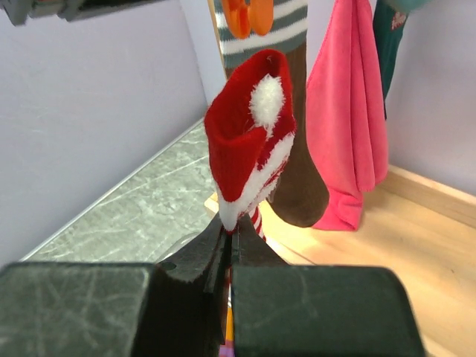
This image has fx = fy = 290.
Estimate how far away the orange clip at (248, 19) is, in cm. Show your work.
Physical size ~ 3.2 cm
Edges: (226, 19), (273, 19)
Size in the image = 273 - 226 = 47 px
Depth = focal length * physical size / size in the image = 290 * 3.2 / 47 = 19.7 cm
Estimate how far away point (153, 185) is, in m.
0.61
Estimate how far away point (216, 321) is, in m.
0.06
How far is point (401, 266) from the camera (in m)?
0.41
